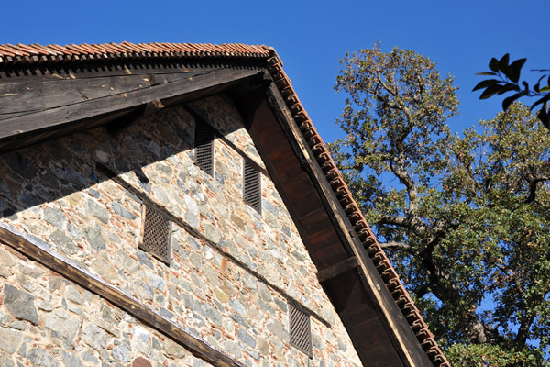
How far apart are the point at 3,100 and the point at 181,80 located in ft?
9.23

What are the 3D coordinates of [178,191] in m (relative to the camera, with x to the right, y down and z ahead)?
(-1.12, 0.09, 8.13)

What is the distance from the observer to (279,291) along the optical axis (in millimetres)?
8945

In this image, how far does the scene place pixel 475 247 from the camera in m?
17.1

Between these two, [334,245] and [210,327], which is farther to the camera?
[334,245]

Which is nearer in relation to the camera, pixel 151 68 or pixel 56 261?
pixel 56 261

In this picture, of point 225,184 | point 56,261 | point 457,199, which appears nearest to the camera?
point 56,261

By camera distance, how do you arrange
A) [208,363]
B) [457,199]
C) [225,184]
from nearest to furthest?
[208,363] < [225,184] < [457,199]

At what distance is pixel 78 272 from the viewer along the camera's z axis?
620cm

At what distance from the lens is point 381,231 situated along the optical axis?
20.6 meters

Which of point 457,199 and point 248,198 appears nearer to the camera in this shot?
point 248,198

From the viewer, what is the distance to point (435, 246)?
18.5 m

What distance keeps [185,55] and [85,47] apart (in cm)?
165

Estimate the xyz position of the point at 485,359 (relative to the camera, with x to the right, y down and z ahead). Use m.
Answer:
(4.72, 3.94, 15.82)

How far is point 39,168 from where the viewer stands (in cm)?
641

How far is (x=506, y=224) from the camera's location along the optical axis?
17.3 meters

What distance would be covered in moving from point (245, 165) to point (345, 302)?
7.73 feet

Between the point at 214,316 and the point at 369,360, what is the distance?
2924mm

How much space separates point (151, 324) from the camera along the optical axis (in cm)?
670

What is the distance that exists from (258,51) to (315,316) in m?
3.79

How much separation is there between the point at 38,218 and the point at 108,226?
2.78 feet

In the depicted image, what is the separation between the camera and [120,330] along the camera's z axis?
637 cm

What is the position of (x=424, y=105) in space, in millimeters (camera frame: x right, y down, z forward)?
(4591, -2373, 21594)
